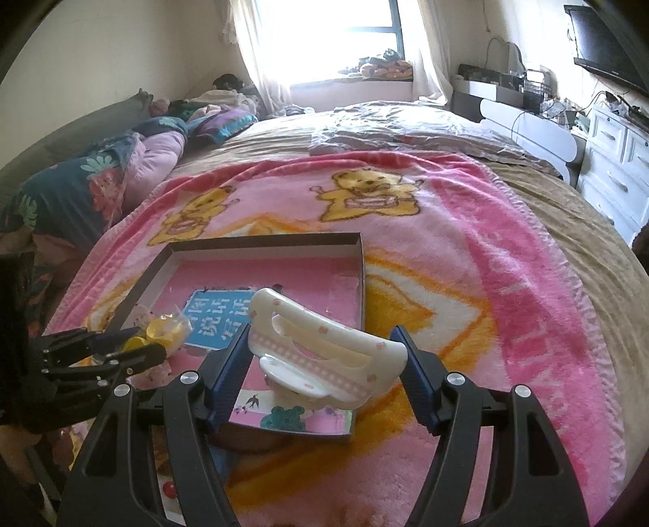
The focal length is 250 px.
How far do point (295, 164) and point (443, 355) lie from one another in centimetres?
52.4

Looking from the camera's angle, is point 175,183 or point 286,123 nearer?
point 175,183

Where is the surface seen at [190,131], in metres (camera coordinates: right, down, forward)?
(-0.697, -0.714, 1.044)

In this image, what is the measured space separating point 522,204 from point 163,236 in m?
0.732

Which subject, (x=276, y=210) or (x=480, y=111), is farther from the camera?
(x=480, y=111)

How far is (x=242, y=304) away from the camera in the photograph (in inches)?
10.90

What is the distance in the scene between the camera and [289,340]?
0.330 feet

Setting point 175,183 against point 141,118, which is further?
point 141,118

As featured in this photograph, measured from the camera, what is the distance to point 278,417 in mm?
180

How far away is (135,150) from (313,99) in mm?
2255

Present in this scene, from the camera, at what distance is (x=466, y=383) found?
66 mm

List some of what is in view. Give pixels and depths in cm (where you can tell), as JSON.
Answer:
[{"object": "box", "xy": [264, 243], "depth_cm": 32.7}, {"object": "yellow bangles", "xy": [162, 330]}]

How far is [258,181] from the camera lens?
1.830ft

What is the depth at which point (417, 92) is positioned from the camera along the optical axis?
2015mm

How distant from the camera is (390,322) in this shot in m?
0.237

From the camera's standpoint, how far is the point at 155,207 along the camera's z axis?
55.9cm

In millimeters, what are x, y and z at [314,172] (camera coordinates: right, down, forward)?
(-18, -214, 540)

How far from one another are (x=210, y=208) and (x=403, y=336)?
1.683 feet
